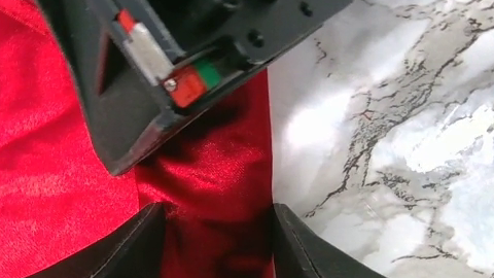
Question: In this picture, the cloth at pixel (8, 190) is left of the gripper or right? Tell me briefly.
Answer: In this image, the cloth at pixel (8, 190) sits on the gripper's left.

